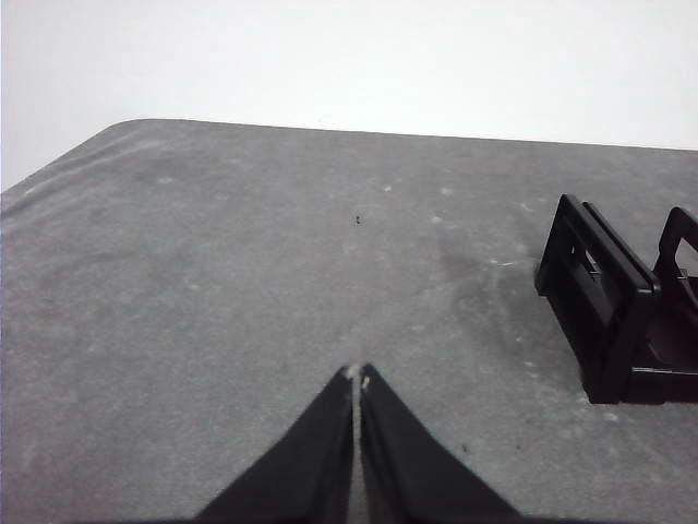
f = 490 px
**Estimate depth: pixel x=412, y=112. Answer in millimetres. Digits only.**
701

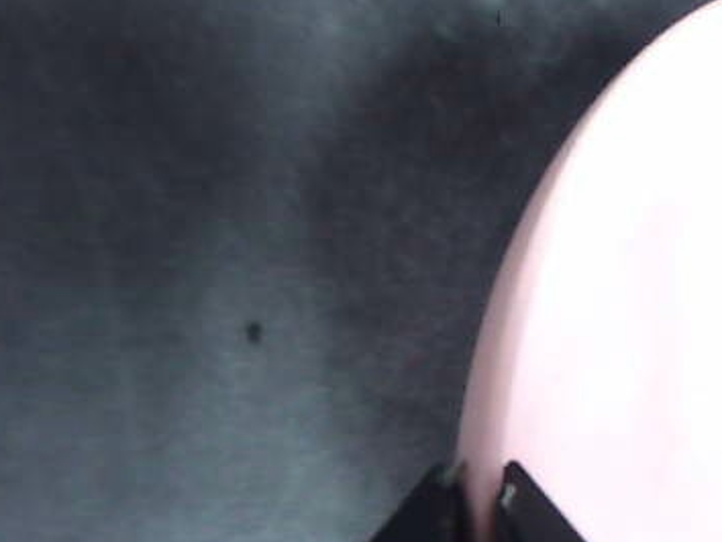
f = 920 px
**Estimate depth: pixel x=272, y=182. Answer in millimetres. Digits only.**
244

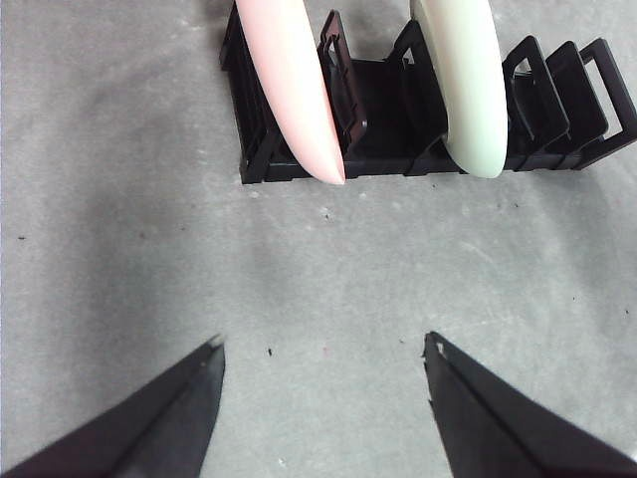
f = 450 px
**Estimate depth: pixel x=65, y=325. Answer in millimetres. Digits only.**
291

